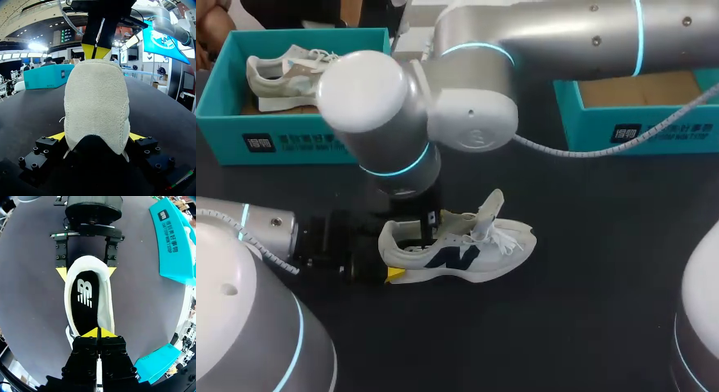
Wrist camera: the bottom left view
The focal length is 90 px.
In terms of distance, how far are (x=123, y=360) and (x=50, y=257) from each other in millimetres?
237

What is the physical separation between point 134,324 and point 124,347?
21.8 centimetres

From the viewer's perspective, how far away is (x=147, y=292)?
250mm

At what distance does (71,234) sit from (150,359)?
57.4 cm

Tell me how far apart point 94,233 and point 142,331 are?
33.9cm

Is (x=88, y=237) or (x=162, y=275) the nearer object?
(x=88, y=237)

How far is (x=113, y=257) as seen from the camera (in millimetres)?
151

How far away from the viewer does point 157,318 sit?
28.6 centimetres

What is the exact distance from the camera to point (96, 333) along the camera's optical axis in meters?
0.096

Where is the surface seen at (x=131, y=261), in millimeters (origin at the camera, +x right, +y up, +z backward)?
(98, 96, -222)

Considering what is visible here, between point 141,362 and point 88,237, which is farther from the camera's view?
point 141,362

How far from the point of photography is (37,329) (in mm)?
196

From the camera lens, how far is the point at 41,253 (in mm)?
169

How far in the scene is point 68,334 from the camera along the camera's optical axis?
200 mm

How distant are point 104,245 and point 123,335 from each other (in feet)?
0.928

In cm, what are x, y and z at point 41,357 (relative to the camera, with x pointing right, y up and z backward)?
(-22.7, -24.8, -21.0)

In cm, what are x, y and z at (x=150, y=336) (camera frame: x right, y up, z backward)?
(23.5, -18.7, -29.6)

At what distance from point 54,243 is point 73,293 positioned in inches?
5.51

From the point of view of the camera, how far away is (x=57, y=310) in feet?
0.662

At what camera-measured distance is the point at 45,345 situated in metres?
0.208

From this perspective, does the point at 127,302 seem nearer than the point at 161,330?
Yes

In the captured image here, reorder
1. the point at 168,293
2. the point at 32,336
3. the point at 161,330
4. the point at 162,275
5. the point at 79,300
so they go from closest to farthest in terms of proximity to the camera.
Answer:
the point at 79,300 → the point at 32,336 → the point at 162,275 → the point at 168,293 → the point at 161,330

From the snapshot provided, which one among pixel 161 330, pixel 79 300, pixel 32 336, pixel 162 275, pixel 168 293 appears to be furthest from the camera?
pixel 161 330
